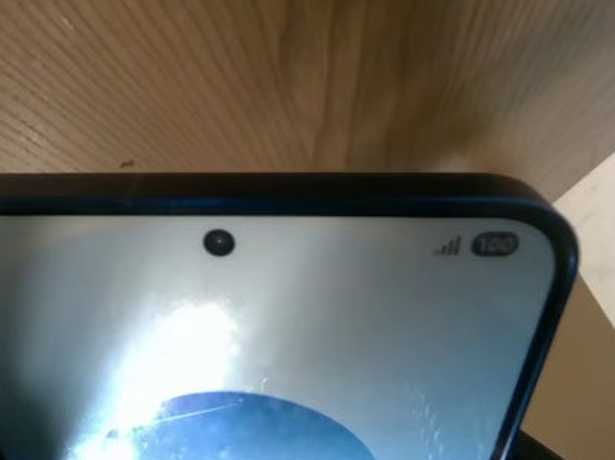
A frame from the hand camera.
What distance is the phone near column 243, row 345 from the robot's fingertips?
Distance is 0.040 metres.
